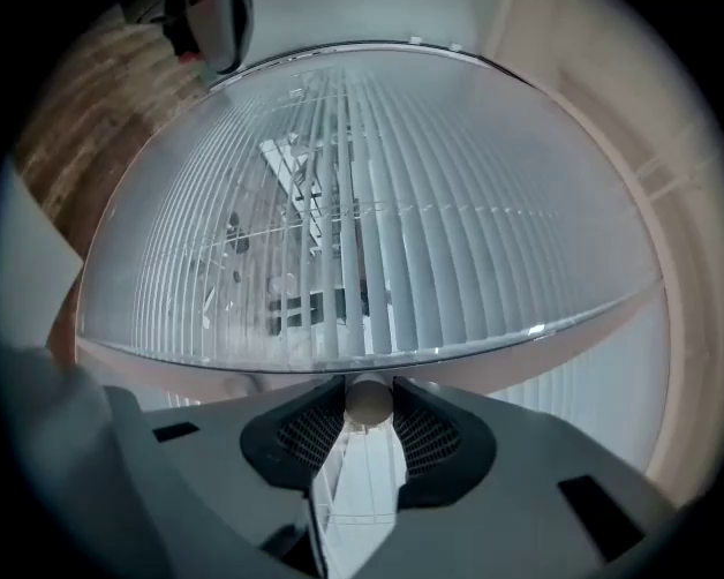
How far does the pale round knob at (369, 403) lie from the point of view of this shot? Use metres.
About 0.101 metres.
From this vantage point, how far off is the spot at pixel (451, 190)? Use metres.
Estimated at 0.167 metres.
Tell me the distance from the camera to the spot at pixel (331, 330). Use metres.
Around 0.133 metres.
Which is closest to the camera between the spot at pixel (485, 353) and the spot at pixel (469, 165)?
The spot at pixel (485, 353) is nearer.
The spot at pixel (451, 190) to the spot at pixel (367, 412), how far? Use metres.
That's roughly 0.224 metres.
